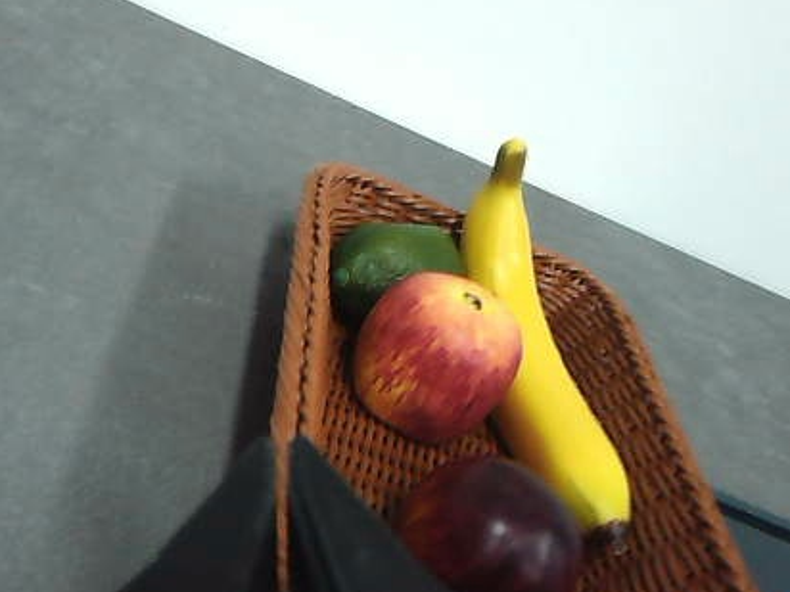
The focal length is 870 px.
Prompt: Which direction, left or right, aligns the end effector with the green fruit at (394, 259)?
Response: right

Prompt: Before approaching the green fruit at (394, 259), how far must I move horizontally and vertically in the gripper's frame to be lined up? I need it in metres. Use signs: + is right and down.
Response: 0.053, 0.080

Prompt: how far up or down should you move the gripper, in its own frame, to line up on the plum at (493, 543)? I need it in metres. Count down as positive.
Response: 0.120

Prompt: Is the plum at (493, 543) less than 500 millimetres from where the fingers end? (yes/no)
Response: yes

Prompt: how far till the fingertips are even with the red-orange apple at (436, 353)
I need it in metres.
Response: 0.219

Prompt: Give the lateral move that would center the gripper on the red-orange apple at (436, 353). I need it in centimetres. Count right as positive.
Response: 6.2

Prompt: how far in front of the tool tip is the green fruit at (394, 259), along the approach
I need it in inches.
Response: 11.4

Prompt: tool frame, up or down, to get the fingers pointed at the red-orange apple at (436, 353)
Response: down

